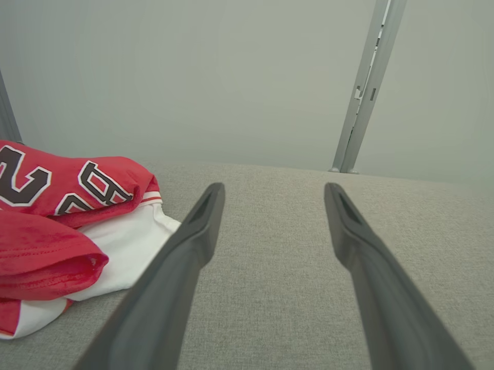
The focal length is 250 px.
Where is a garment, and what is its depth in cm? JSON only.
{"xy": [31, 225], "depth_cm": 18.7}
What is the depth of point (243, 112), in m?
0.717
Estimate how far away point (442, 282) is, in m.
0.275
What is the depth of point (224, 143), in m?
0.759
